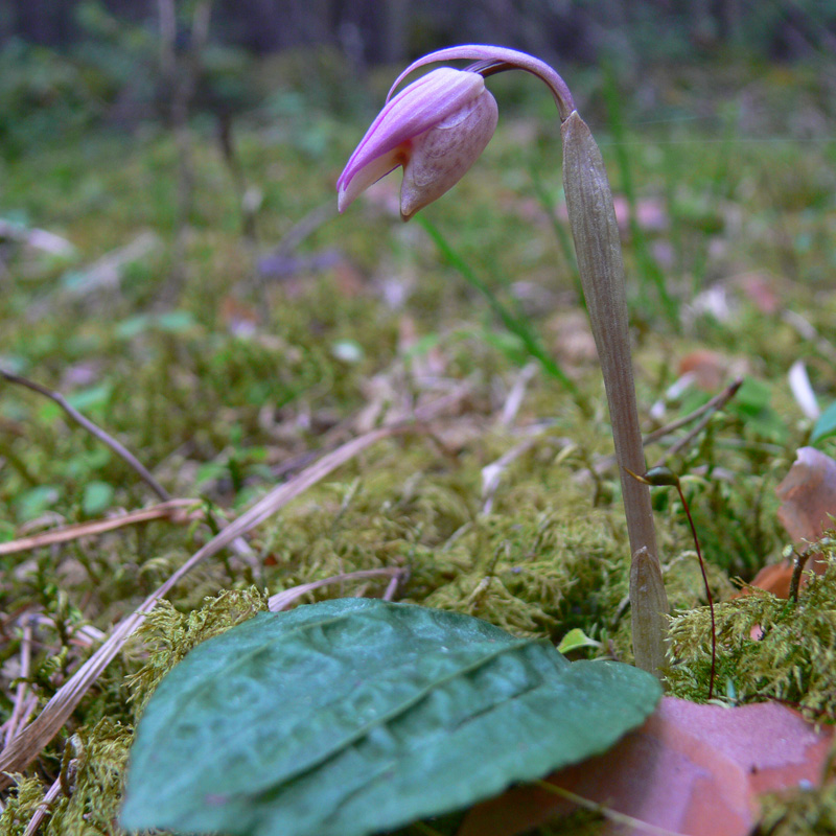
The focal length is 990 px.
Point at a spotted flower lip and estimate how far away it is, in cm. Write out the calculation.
Pixel: (424, 138)
Edges: (339, 209), (485, 88)
Apparent size = sqrt((485 - 339)**2 + (209 - 88)**2) = 190 px
True size ~ 2.4 cm
Depth = focal length * true size / apparent size = 990 * 2.4 / 190 = 12.5 cm
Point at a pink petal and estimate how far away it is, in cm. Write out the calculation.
Pixel: (410, 119)
Edges: (337, 182), (471, 72)
Apparent size = sqrt((471 - 337)**2 + (182 - 72)**2) = 173 px
True size ~ 2.2 cm
Depth = focal length * true size / apparent size = 990 * 2.2 / 173 = 12.6 cm
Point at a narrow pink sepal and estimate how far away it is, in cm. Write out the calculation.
Pixel: (502, 56)
Edges: (418, 59), (564, 82)
Apparent size = sqrt((564 - 418)**2 + (82 - 59)**2) = 148 px
True size ~ 1.9 cm
Depth = focal length * true size / apparent size = 990 * 1.9 / 148 = 12.7 cm
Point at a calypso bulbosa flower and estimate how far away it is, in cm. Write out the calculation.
Pixel: (437, 165)
Edges: (437, 55), (662, 667)
Apparent size = sqrt((662 - 437)**2 + (667 - 55)**2) = 652 px
True size ~ 8.3 cm
Depth = focal length * true size / apparent size = 990 * 8.3 / 652 = 12.6 cm
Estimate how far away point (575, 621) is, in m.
0.158
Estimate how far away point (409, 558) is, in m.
0.171
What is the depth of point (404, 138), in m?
0.126
